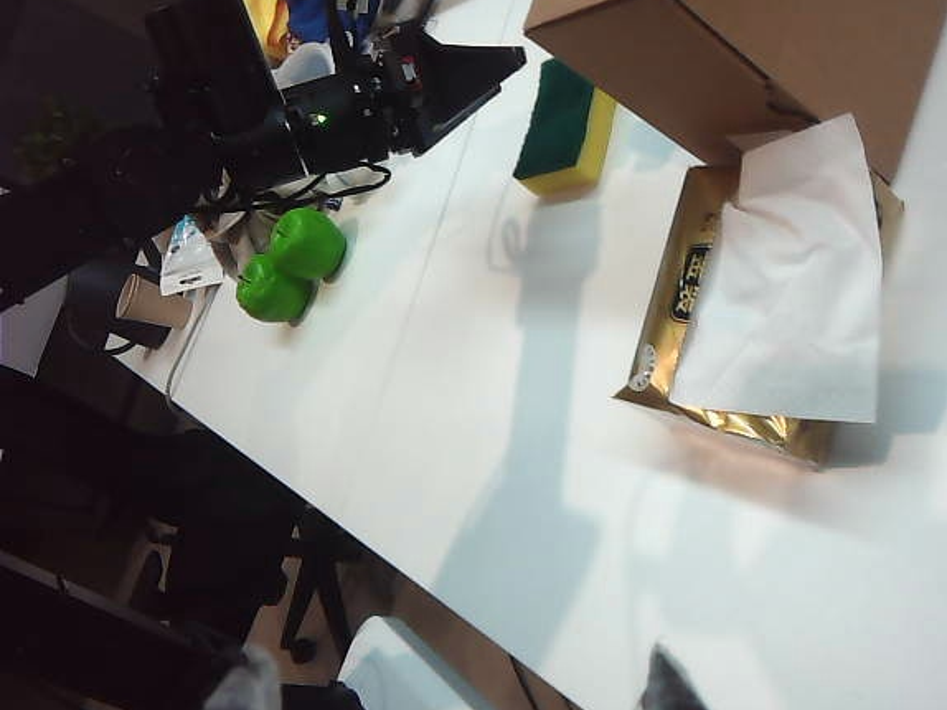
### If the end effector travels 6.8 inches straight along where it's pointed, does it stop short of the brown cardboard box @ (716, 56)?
yes

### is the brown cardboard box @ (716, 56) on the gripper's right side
yes

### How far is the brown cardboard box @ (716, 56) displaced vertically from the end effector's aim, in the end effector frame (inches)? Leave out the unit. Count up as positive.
1.2

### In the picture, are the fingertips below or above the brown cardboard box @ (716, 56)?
below

